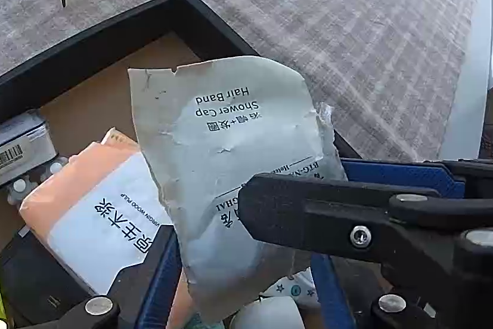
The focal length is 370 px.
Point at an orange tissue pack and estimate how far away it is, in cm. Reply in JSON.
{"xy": [93, 211], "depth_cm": 17.7}
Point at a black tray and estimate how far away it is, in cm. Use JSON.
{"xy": [111, 25], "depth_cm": 27.8}
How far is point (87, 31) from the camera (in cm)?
26.6
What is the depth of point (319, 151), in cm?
12.6
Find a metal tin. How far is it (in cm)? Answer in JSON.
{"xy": [7, 154], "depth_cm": 18.5}
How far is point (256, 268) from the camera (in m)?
0.110
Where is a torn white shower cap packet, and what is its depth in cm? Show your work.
Position in the image: (236, 163)
Opposite edges: (160, 201), (332, 144)
Span in the image = √((332 - 160)² + (201 - 144)²) = 181 px
Physical span ≈ 6.2 cm
Distance = focal length × physical span / span in the image = 370 × 6.2 / 181 = 12.7 cm
